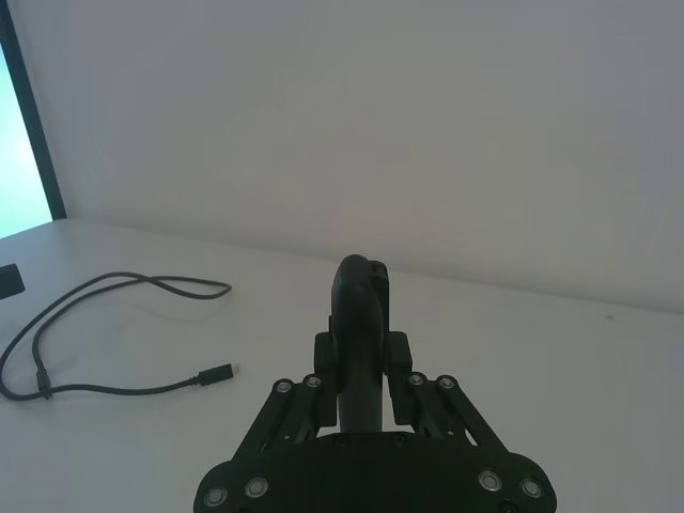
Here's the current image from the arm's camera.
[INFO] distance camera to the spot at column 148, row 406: 367 mm.
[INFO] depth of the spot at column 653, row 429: 362 mm.
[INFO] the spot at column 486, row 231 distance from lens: 574 mm.
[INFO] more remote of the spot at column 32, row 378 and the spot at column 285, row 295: The spot at column 285, row 295.
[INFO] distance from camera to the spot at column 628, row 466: 327 mm.
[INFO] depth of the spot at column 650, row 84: 445 mm.
